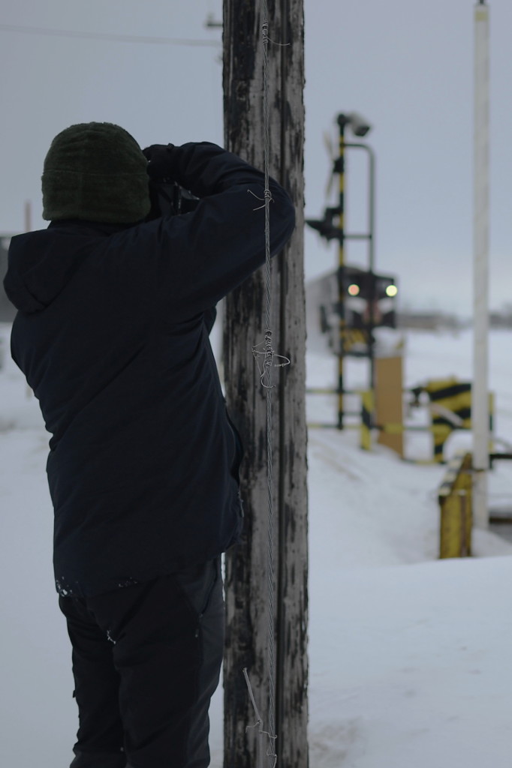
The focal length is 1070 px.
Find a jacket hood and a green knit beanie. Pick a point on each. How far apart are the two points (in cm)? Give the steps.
Jacket hood: at (49, 262), depth: about 233.5 cm
Green knit beanie: at (95, 176), depth: about 235.7 cm
Offset across the image: about 21.7 cm
Depth offset = 235.7 - 233.5 = 2.2 cm
Distance = sqrt(offset across the image^2 + depth offset^2) = sqrt(21.7^2 + 2.2^2) = 21.8 cm
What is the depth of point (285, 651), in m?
3.13
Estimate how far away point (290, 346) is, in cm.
306.8
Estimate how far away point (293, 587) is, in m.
3.13
